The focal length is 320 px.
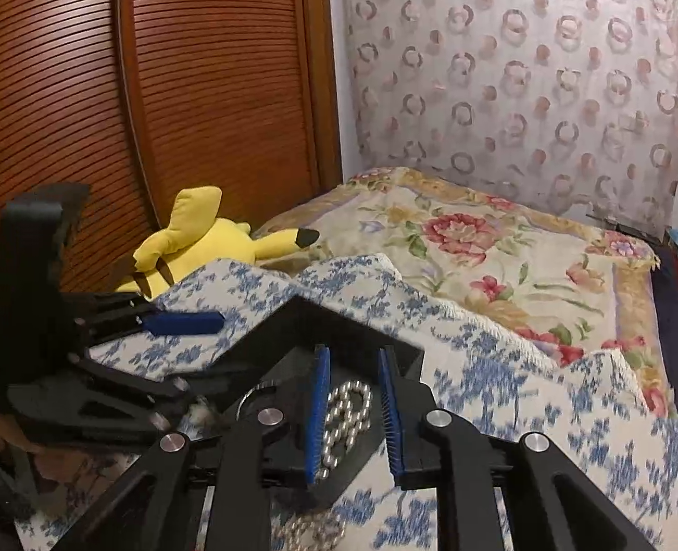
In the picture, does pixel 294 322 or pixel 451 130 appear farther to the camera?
pixel 451 130

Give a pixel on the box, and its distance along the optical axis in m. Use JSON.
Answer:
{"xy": [303, 336], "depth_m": 0.303}

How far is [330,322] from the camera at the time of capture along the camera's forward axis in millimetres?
271

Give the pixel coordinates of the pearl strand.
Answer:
(348, 420)

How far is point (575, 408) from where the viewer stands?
0.21 metres

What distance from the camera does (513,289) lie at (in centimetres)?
75.9

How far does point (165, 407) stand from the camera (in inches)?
4.77

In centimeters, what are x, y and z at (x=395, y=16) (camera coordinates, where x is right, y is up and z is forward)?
(33.2, 163.2, 151.3)

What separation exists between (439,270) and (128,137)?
947 millimetres

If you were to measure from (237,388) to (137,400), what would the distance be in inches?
2.32

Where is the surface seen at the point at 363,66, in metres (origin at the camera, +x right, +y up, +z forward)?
(0.148, 1.417, 1.839)

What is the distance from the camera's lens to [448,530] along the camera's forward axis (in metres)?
0.04

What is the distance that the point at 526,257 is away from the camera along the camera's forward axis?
87.4 cm

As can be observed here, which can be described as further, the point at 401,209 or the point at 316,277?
the point at 401,209

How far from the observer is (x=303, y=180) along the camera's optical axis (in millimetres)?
1301

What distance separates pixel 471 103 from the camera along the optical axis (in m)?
1.60

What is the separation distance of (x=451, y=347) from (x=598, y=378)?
1.286ft

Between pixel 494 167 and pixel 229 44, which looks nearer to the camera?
pixel 229 44
